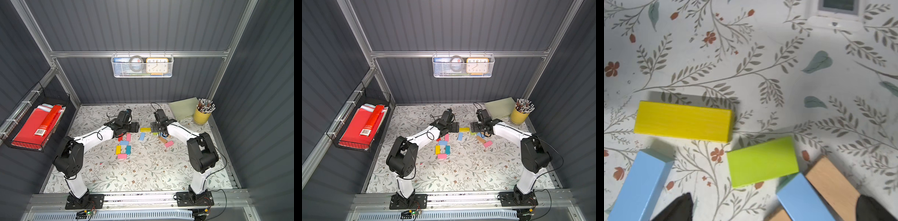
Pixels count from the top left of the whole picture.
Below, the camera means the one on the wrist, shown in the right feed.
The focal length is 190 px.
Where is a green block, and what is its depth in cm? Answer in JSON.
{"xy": [762, 161], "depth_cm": 16.9}
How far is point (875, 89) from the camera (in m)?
0.19
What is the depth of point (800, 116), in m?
0.19
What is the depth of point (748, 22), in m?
0.20
